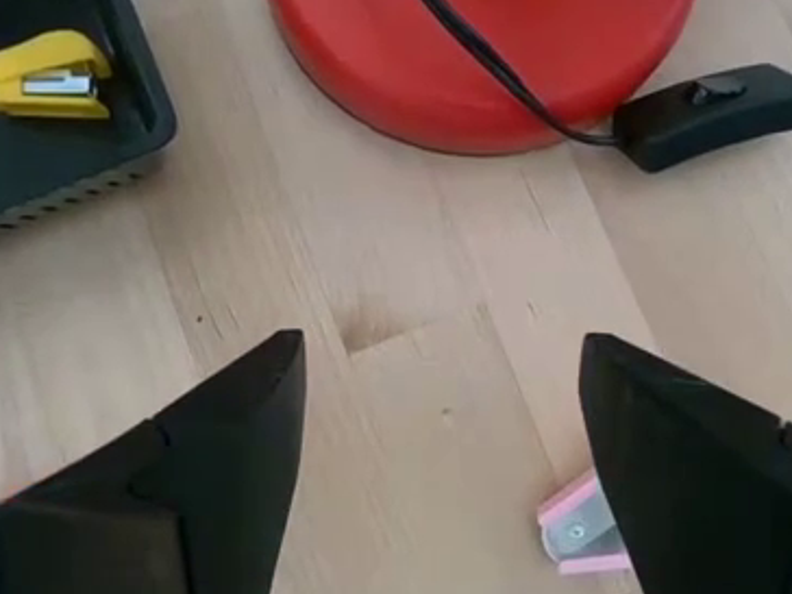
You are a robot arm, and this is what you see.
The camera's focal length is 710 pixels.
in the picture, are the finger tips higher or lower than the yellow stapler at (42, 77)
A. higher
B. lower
B
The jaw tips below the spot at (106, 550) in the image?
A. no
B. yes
A
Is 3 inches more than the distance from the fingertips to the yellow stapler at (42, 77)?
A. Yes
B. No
B
